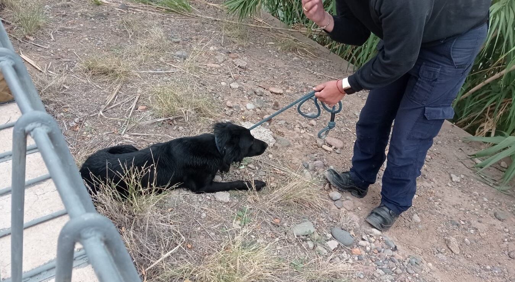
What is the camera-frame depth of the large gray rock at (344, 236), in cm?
247.3
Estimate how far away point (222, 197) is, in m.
2.599
